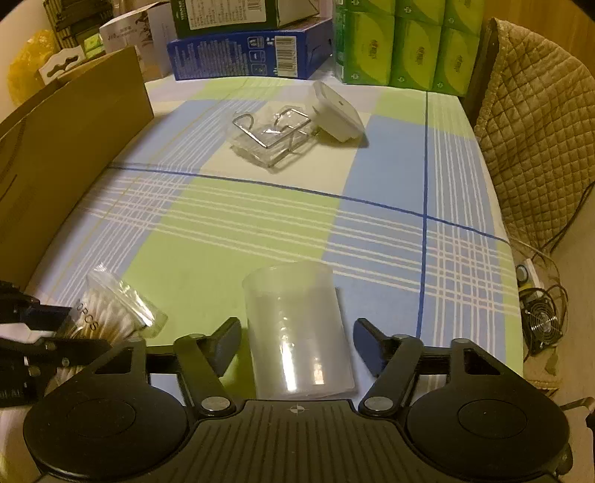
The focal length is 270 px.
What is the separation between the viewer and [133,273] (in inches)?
7.75

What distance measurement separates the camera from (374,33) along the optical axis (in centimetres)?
31.1

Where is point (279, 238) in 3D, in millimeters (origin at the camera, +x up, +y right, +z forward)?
(14, -13, 212)

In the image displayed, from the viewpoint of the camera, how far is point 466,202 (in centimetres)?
23.3

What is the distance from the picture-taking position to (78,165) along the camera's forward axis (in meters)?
0.238

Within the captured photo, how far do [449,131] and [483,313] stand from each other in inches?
10.38

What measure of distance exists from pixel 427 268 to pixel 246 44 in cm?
44.0

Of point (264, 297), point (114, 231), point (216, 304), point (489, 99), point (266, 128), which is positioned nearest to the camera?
point (264, 297)

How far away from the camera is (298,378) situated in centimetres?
11.4

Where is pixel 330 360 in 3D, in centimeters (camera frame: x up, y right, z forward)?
(-4.7, 1.5, 11.9)

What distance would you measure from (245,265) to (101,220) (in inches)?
6.86

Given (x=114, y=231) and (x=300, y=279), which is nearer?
(x=300, y=279)

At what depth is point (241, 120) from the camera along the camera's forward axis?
0.254 metres

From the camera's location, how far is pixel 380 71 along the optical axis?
1.197 feet

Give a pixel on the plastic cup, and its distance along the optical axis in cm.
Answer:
(298, 330), 12.4 cm

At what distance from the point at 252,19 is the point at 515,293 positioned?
19.80 inches

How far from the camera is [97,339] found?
134 millimetres
